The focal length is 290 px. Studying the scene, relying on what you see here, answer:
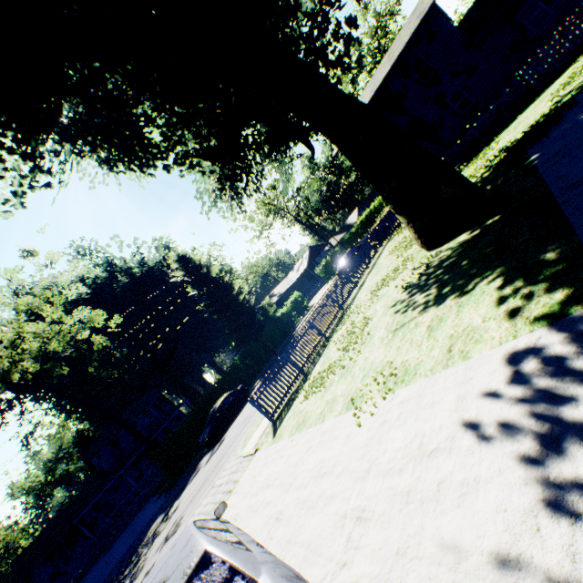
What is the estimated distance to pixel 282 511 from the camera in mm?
5570

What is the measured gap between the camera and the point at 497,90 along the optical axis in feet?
63.5

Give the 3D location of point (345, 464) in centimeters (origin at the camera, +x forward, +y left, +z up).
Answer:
(496, -92, -294)

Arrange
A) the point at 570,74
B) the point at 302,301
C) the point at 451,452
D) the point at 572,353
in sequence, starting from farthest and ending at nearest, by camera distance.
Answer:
the point at 302,301 → the point at 570,74 → the point at 451,452 → the point at 572,353

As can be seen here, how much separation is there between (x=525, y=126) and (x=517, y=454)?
14463mm

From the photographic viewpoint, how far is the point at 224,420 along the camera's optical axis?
68.2ft

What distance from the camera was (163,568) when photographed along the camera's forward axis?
128 inches

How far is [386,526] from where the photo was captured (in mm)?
3336

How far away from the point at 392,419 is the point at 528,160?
8684 mm

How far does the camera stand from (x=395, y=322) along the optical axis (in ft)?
26.0

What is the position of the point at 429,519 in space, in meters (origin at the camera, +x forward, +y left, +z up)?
(2.97, -1.40, -2.32)

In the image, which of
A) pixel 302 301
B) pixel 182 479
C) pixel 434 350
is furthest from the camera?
pixel 302 301

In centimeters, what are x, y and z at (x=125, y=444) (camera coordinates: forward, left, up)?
(3728, 2126, -1963)

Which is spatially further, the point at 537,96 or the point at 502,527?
the point at 537,96

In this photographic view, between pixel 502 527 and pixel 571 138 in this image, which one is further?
pixel 571 138

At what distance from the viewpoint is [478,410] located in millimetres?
3449

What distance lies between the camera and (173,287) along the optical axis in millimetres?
50844

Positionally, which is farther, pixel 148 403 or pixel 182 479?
pixel 148 403

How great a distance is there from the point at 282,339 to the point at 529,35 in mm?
30238

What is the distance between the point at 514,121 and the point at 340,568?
19353 mm

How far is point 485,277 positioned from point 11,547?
326ft

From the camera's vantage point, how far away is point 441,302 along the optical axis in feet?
21.1

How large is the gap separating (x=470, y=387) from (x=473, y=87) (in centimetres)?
2418
